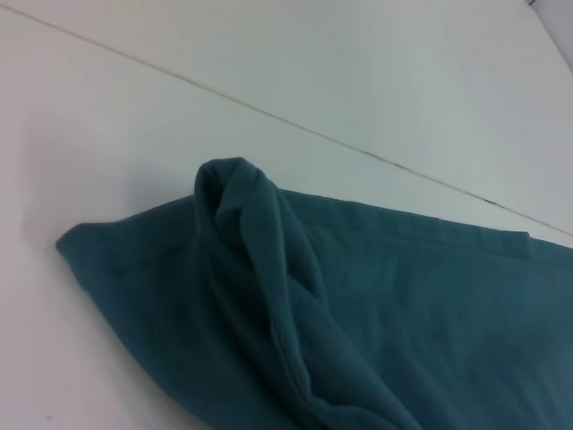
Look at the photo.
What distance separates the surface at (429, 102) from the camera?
0.485 meters.
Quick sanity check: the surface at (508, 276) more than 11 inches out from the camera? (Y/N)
Y
